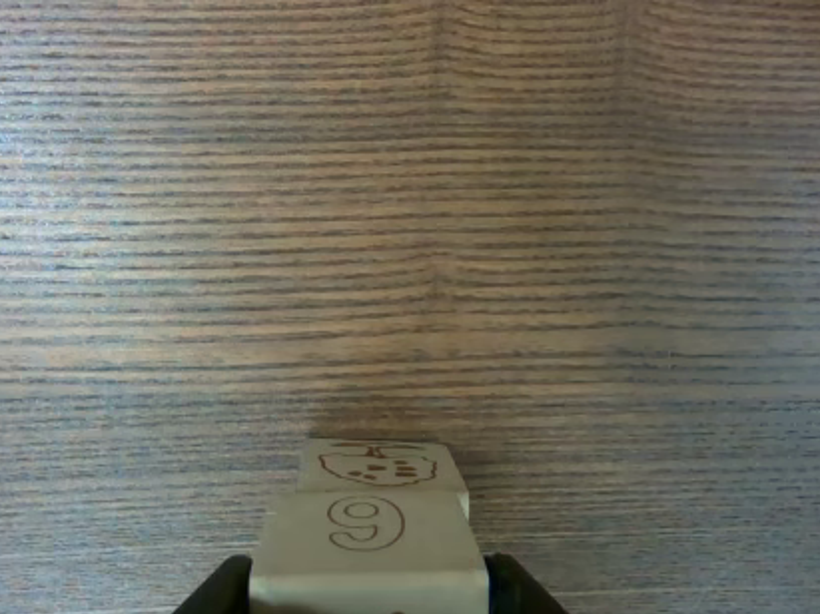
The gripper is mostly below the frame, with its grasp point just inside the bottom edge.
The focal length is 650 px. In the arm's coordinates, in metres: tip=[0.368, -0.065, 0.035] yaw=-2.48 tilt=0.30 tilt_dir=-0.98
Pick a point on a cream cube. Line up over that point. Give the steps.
Cream cube: at (370, 597)
Spot straight below the gripper: (368, 589)
Error right in the image ≈ 0.000 m
Error up in the image ≈ 0.006 m
Image right, in the arm's axes = (cos(yaw), sin(yaw)) = (cos(-2.48), sin(-2.48)) = (-0.789, -0.614)
Image up, in the arm's axes = (-sin(yaw), cos(yaw)) = (0.614, -0.789)
Move = error right × image right + error up × image up = 0.000 × (-0.789, -0.614) + 0.006 × (0.614, -0.789) = (0.004, -0.005) m
Goal = tip + move = (0.368, -0.065) + (0.004, -0.005) = (0.372, -0.070) m
Distance to move = √(0.004² + (-0.005)²) = 0.006 m
Already lined up (within 0.02 m)? 0.006 < 0.02, so yes
